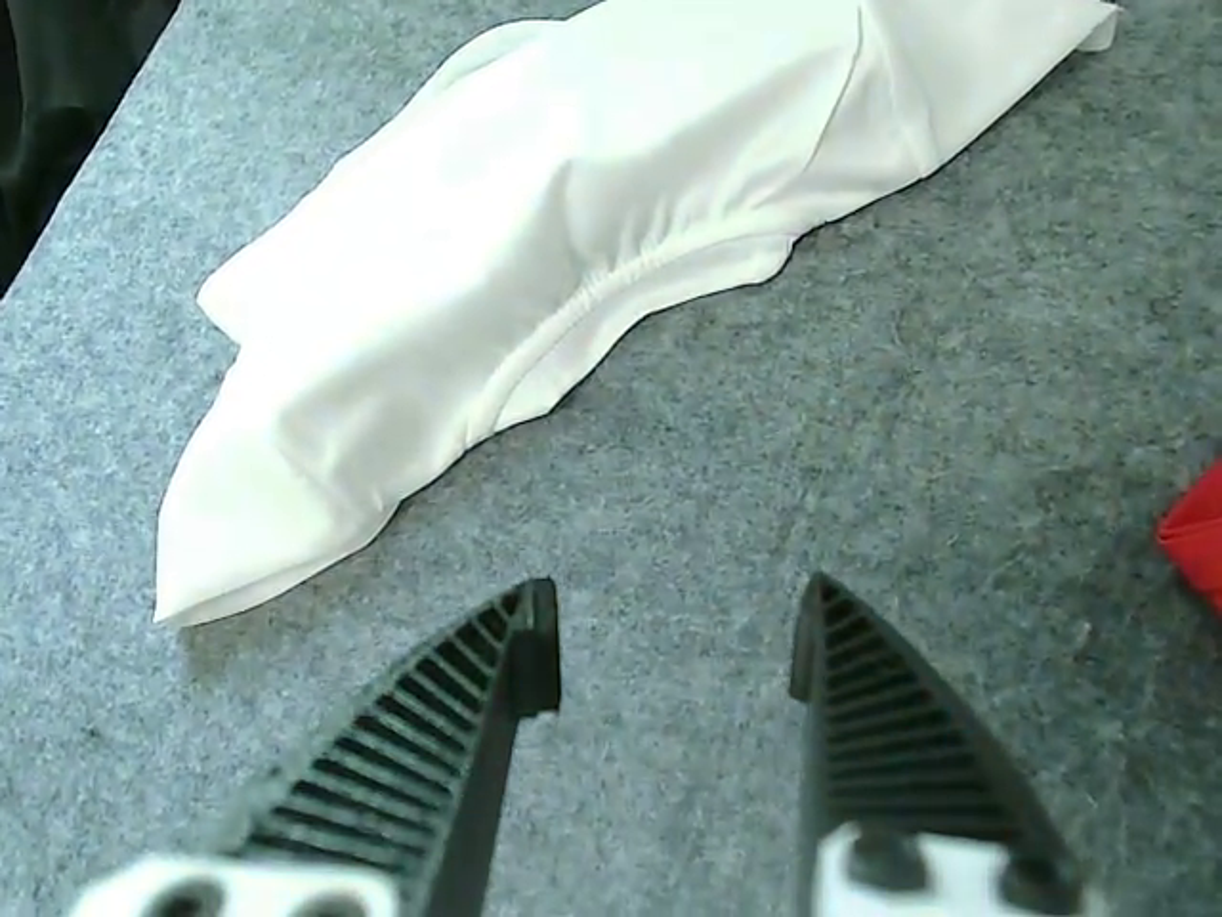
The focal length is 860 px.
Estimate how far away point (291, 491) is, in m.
0.293
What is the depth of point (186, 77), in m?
0.418
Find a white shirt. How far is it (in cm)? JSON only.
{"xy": [573, 209], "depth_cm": 29.2}
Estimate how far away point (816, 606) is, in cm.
12.1
